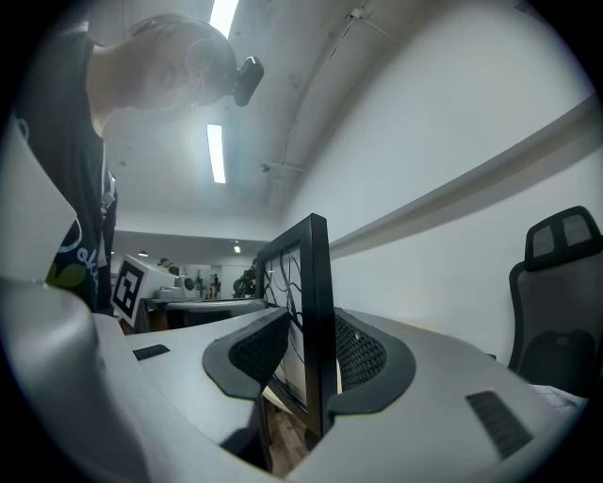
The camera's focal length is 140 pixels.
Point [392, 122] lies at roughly 2.7 ft from the camera.
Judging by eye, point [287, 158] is 7.6 ft from the camera.
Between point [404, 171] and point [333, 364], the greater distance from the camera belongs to point [404, 171].
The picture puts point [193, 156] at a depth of 6.7 ft.
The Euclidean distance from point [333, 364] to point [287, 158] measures 9.0 ft.
